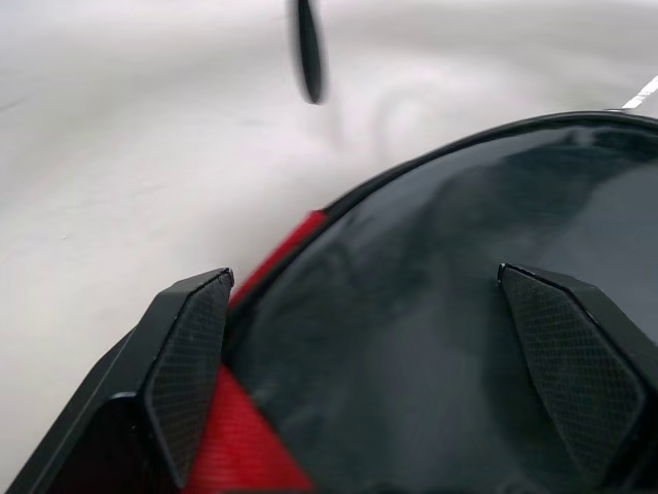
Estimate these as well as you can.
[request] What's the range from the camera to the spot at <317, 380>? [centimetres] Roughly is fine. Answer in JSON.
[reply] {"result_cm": 9}
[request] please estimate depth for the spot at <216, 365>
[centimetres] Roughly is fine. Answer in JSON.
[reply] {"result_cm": 8}
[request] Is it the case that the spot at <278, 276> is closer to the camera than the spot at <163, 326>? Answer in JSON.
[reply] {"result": false}
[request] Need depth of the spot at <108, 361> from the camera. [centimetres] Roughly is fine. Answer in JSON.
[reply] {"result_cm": 6}
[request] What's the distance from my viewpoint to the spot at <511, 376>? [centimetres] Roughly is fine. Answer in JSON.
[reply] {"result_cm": 9}
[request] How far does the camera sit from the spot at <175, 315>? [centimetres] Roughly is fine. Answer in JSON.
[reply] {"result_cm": 7}
